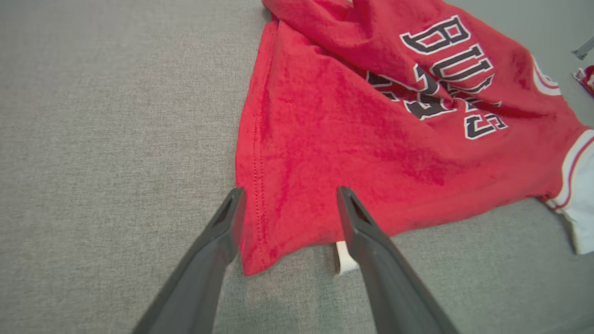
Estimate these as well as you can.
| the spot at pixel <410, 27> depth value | 19.7cm |
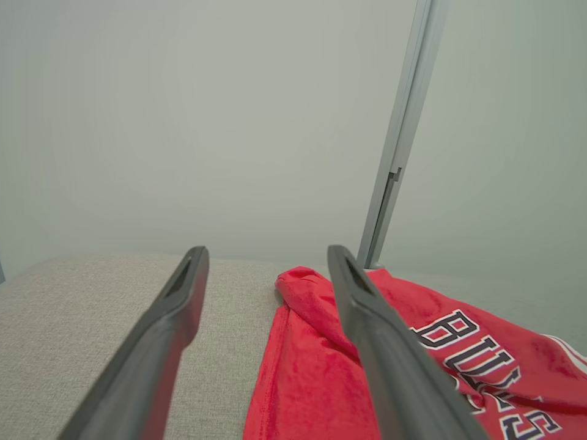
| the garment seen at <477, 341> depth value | 27.4cm |
